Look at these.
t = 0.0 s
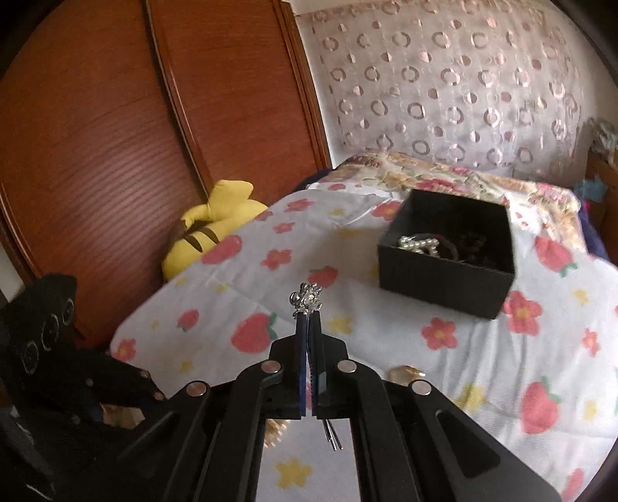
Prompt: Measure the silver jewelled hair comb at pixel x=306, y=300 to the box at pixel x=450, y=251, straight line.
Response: About 7.9 inches.

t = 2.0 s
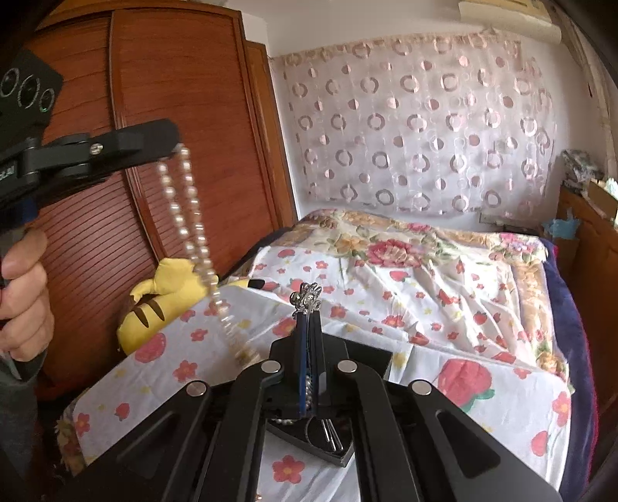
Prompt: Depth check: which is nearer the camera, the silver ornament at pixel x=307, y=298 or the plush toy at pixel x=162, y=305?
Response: It looks like the silver ornament is nearer.

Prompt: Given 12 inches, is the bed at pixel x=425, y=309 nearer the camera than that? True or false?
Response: false

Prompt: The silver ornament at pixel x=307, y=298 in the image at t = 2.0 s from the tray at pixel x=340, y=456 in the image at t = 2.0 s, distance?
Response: 5.6 inches

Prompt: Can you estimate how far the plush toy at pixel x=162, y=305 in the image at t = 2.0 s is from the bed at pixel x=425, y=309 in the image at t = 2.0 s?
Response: It comes to 32.4 inches.

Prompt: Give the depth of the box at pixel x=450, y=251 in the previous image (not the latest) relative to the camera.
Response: Roughly 9.3 inches.

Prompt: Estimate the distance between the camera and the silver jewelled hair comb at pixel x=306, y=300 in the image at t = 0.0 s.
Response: Estimated at 5.0 inches.

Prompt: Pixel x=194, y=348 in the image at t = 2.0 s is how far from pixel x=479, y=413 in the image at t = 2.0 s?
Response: It comes to 16.8 inches.

